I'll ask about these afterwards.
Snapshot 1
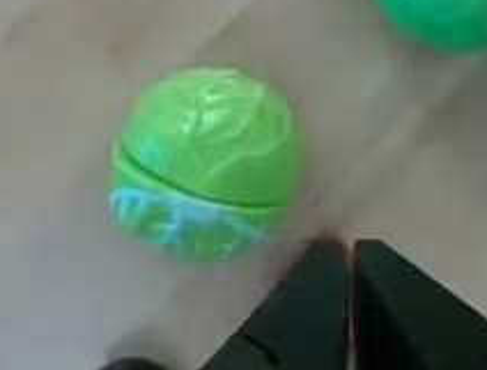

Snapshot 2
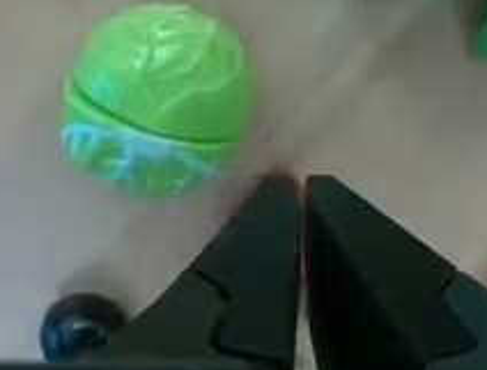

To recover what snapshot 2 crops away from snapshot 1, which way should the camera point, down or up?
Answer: up
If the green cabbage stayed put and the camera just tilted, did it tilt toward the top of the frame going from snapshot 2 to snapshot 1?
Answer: yes
